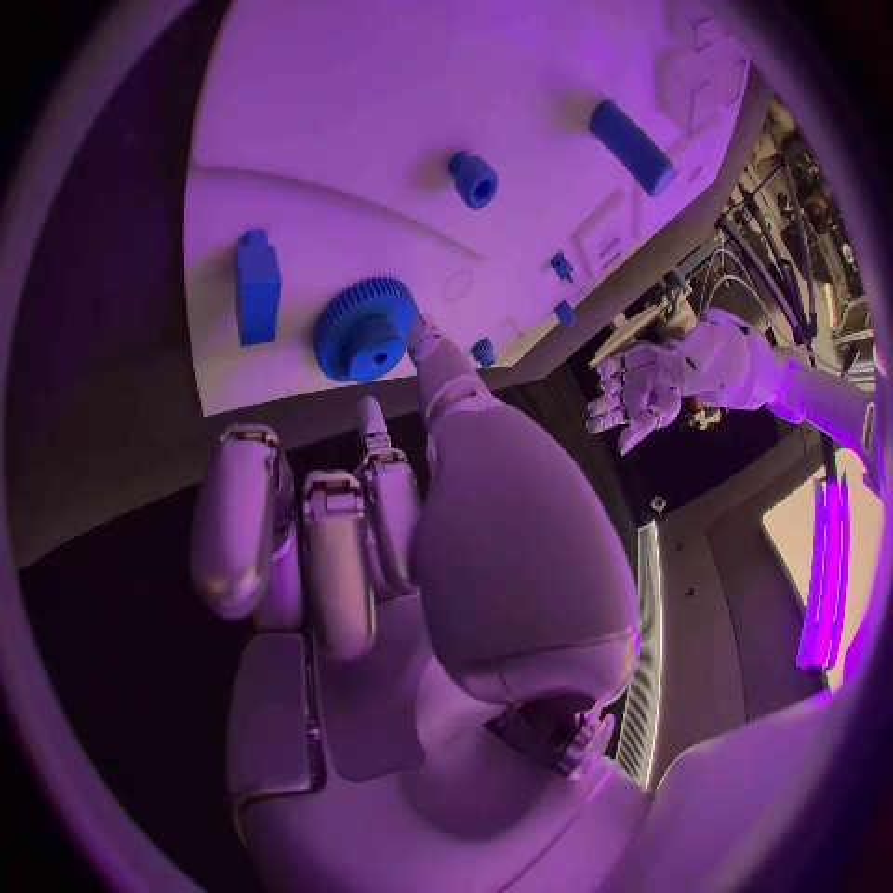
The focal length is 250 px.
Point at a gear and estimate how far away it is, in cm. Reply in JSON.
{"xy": [363, 330], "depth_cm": 11.7}
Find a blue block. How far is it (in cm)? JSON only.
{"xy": [257, 283], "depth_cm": 5.4}
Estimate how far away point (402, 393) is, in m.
0.269
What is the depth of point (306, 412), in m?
0.181
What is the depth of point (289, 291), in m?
0.089
